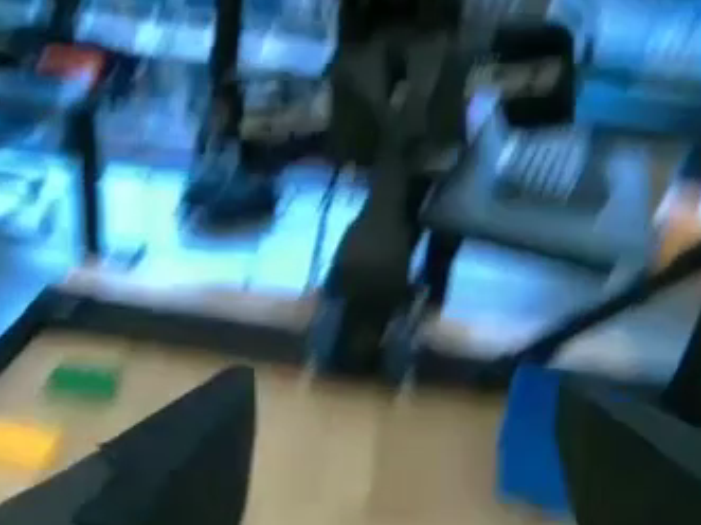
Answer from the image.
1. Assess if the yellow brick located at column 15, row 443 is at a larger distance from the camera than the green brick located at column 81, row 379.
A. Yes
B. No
B
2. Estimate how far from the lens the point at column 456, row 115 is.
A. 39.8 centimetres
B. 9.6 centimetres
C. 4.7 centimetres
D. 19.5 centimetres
A
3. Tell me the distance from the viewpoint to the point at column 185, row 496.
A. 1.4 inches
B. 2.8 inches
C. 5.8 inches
B
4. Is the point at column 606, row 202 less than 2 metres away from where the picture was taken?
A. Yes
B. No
A
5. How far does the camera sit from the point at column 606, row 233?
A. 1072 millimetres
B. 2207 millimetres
A
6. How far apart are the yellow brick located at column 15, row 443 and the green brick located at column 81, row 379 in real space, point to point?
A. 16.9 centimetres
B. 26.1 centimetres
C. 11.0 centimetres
C
